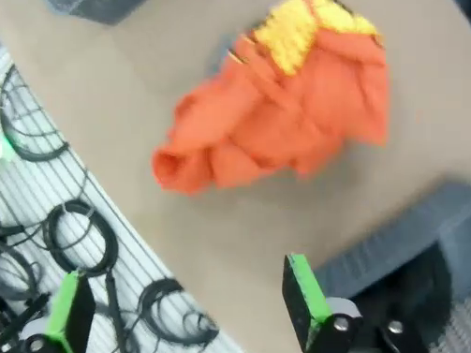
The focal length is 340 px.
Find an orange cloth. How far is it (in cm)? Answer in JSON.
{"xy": [260, 118], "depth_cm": 36.8}
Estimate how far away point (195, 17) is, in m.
0.423
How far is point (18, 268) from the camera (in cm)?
76.8
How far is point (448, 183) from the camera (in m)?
0.378
